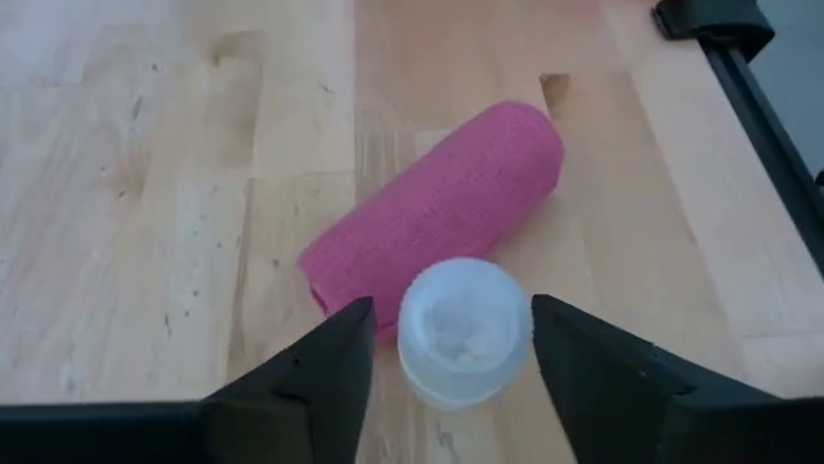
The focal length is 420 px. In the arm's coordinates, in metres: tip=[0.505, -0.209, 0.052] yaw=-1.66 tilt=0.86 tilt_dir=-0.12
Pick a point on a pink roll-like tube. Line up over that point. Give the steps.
Pink roll-like tube: pixel (444, 208)
Where the gripper would land: (453, 309)
Error right in the image ≈ 0.001 m
Error up in the image ≈ 0.038 m
Image right, in the arm's axes = (cos(yaw), sin(yaw)) = (cos(-1.66), sin(-1.66)) = (-0.089, -0.996)
Image up, in the arm's axes = (-sin(yaw), cos(yaw)) = (0.996, -0.089)
Move = error right · image right + error up · image up = 0.001 · (-0.089, -0.996) + 0.038 · (0.996, -0.089) = (0.038, -0.004) m
Target = tip + move = (0.505, -0.209) + (0.038, -0.004) = (0.543, -0.213) m
Length of the move = √(0.038² + (-0.004)²) = 0.038 m
Lined up already (within 0.02 m)? 0.038 ≥ 0.02, so no
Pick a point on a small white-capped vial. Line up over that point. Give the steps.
Small white-capped vial: pixel (464, 330)
Where the gripper would land: (453, 309)
Error right in the image ≈ 0.002 m
Error up in the image ≈ -0.009 m
Image right, in the arm's axes = (cos(yaw), sin(yaw)) = (cos(-1.66), sin(-1.66)) = (-0.089, -0.996)
Image up, in the arm's axes = (-sin(yaw), cos(yaw)) = (0.996, -0.089)
Move = error right · image right + error up · image up = 0.002 · (-0.089, -0.996) + (-0.009) · (0.996, -0.089) = (-0.009, -0.001) m
Target = tip + move = (0.505, -0.209) + (-0.009, -0.001) = (0.496, -0.210) m
Length of the move = √((-0.009)² + (-0.001)²) = 0.009 m
Lined up already (within 0.02 m)? 0.009 < 0.02, so yes
